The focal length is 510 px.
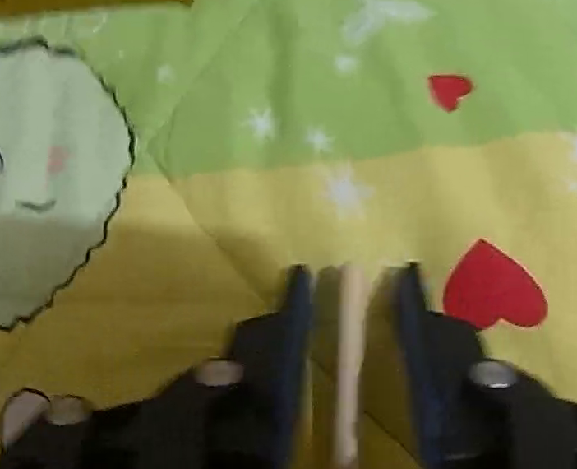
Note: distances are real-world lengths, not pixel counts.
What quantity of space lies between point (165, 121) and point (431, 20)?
98 millimetres

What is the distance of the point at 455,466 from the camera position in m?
0.068

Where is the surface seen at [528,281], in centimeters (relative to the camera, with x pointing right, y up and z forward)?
(6.0, -1.4, 11.8)

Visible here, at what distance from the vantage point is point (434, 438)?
0.072 m

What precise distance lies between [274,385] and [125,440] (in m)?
0.027

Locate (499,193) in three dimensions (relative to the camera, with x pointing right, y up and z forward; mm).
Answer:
(57, 10, 130)

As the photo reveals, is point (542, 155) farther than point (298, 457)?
Yes

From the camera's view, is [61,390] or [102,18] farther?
[102,18]

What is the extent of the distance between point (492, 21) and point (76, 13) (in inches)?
6.55

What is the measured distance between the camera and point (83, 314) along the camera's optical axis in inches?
5.00

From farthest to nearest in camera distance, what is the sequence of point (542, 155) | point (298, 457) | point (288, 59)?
1. point (288, 59)
2. point (542, 155)
3. point (298, 457)

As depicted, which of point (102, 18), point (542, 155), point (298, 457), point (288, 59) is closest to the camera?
point (298, 457)

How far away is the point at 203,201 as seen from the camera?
13.9 cm

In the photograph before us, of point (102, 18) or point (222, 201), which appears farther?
point (102, 18)

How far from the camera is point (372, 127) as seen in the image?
0.143 meters

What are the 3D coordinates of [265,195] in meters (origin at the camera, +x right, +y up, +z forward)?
(-0.006, 0.011, 0.138)

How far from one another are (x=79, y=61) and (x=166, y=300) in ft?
0.330

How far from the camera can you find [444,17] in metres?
0.162

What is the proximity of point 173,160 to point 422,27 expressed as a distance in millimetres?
96

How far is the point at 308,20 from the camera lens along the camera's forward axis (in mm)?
167

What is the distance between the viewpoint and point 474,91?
0.477ft

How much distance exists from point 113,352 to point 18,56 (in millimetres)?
126

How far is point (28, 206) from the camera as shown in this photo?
0.142 m
